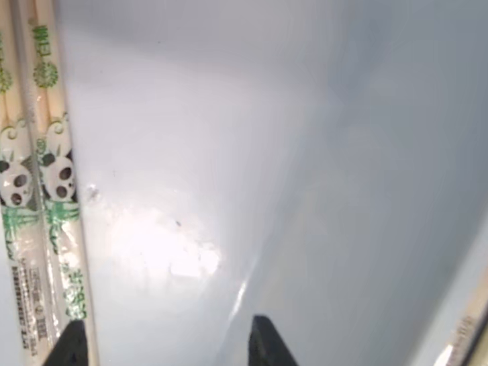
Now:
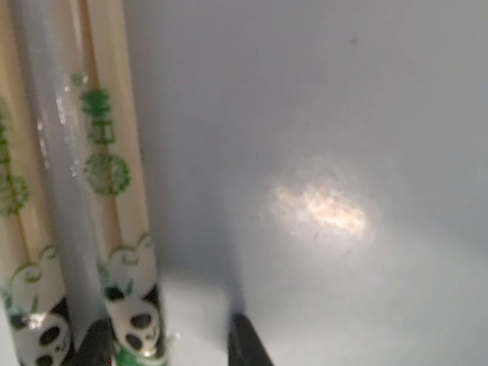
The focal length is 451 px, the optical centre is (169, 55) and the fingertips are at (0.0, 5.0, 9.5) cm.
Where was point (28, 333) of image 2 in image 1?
[6, 174]
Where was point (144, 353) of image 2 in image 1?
[68, 199]
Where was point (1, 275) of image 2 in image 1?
out of view
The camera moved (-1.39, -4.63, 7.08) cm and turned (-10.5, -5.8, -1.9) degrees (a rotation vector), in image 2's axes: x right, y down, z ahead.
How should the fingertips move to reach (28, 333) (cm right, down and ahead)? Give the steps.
In image 1: (6, 174)
Lens distortion: small
Without the rotation = (6, 174) rotated by (10.5, 5.8, 1.9) degrees = (58, 82)
Disparity in y = 82 - 333 = -251 px
Pixels from centre = 82 - 55 = 27 px
Depth = (focal length · move down - pixels from centre · move ahead) / disparity = (451 · (-4.63) - 27 · 7.08) / (-251) = (-2088.13 - 191.16) / (-251) = -2279.29 / (-251) = 9.1 cm
Right of the camera ≈ -2.8 cm
Down from the camera ≈ 5.2 cm
Offset = (right, down, depth) - fingertips = (-2.8, 5.2, 9.1) - (0.0, 5.0, 9.5) = (-2.8, 0.2, -0.4) cm
Between the fingers? maybe
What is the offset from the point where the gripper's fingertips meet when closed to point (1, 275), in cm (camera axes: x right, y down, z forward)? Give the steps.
In image 1: out of view, so can't triangulate
Depth by eye ≈ 8.5 cm
Right of the camera ≈ -3.2 cm
Down from the camera ≈ 3.9 cm
Offset = (right, down, depth) - fingertips = (-3.2, 3.9, 8.5) - (0.0, 5.0, 9.5) = (-3.2, -1.1, -1.0) cm
Between the fingers? maybe
